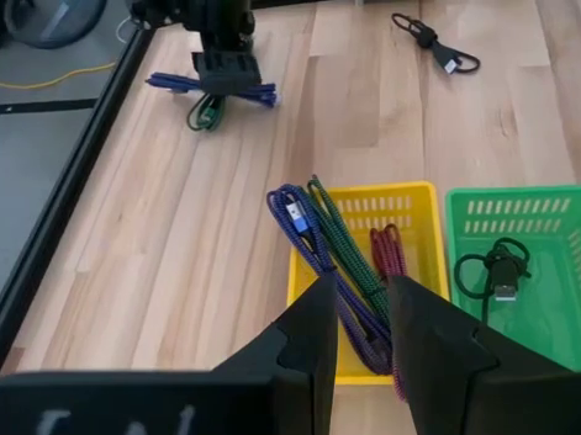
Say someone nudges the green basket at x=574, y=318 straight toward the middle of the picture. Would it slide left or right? left
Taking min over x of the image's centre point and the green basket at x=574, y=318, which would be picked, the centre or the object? the centre
